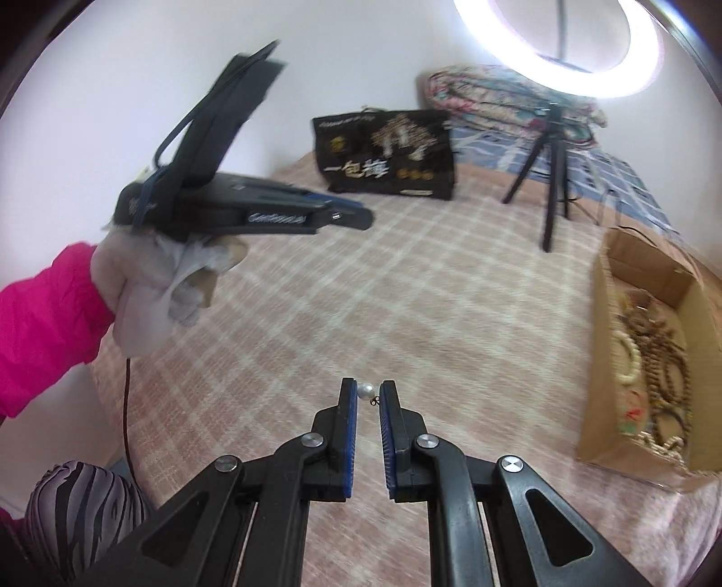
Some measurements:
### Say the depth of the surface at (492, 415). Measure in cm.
~17.7cm

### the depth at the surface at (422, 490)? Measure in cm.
~6.1cm

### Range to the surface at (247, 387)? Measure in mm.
~222mm

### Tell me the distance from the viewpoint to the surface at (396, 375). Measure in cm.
~21.1cm

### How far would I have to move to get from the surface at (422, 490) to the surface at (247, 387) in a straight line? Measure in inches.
~7.9in

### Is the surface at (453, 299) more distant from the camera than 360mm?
No

